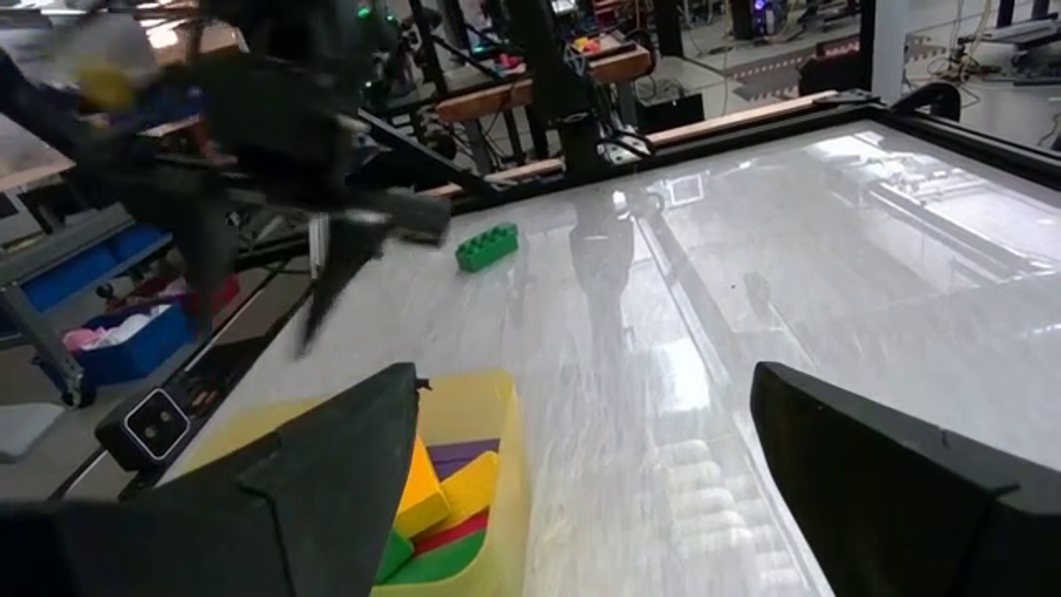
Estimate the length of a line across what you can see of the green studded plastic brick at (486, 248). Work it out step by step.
Actual size ≈ 7.3 cm
Edge pixels: (458, 263), (516, 234)
Size in the image = √((516 - 458)² + (263 - 234)²) = 65 px
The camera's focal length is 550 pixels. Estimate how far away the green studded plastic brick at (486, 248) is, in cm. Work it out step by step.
Depth = focal length · actual size / size in the image = 550 · 7.3 / 65 = 61.8 cm
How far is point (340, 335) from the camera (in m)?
0.549
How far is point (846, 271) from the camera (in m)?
0.421
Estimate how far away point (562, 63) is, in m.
0.637
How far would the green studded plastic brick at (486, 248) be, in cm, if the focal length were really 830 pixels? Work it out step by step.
Depth = focal length · actual size / size in the image = 830 · 7.3 / 65 = 93.2 cm
